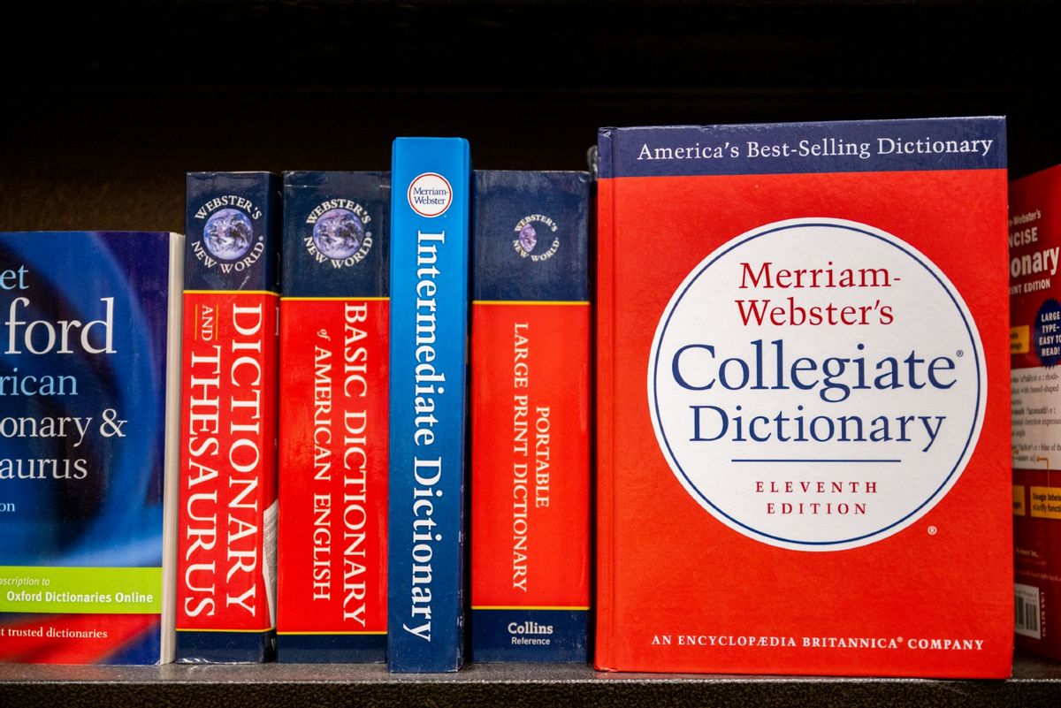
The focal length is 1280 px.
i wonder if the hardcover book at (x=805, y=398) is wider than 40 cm No
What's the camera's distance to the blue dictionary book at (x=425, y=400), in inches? 23.0 in
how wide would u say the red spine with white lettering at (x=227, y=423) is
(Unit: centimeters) 4.2 cm
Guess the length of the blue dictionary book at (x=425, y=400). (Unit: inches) 9.5 in
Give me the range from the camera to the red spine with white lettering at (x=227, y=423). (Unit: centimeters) 60.2 cm
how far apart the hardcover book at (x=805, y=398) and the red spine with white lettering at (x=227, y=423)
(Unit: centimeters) 26.9 cm
